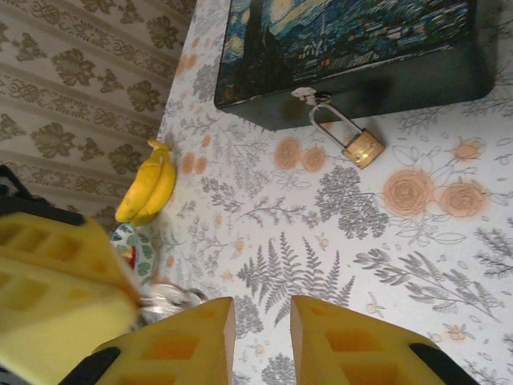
Sliding the camera sideways to get the box located at (385, 56) out of the shot quickest, which way should it move, left or right?

left

Would a small leftward shift of the gripper, as seen by the wrist camera, take it away from or toward the padlock located at (364, 147)?

away from

